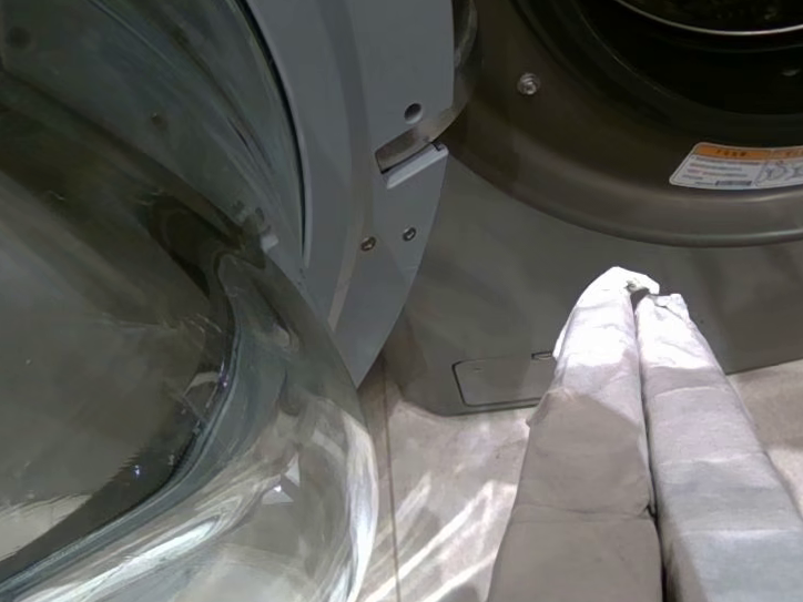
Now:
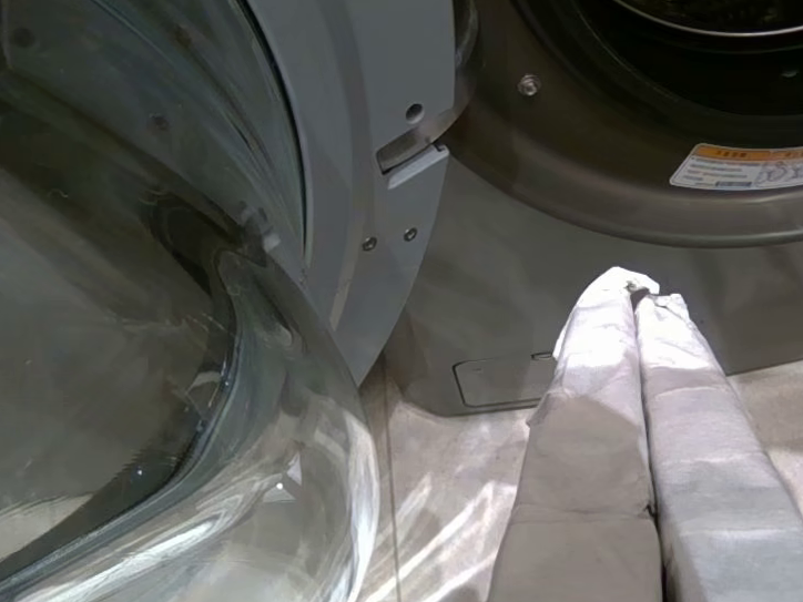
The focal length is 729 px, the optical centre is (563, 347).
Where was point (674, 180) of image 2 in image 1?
[674, 179]
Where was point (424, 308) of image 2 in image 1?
[423, 308]
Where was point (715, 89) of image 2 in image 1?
[715, 88]
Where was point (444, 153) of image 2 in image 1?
[443, 153]
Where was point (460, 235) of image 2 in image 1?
[460, 235]
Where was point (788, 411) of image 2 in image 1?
[787, 411]
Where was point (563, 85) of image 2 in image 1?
[563, 84]
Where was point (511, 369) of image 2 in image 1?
[511, 369]
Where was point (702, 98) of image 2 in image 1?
[702, 97]
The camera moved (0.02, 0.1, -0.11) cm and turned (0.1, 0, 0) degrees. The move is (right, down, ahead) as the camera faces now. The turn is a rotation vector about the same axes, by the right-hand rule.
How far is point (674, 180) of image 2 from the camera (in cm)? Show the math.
In image 1: (674, 179)
Lens distortion: small
With the camera's turn undone = (674, 179) rotated by (-0.1, 0, 0) degrees = (674, 180)
Shift in x = 674 - 674 = 0 px, too small to triangulate
Estimated depth ~ 50.2 cm
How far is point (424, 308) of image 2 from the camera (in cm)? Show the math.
In image 1: (423, 308)
Lens distortion: small
With the camera's turn undone = (423, 308) rotated by (-0.1, 0, 0) degrees = (423, 309)
Shift in x = 423 - 424 = -1 px, too small to triangulate
Estimated depth ~ 54.5 cm
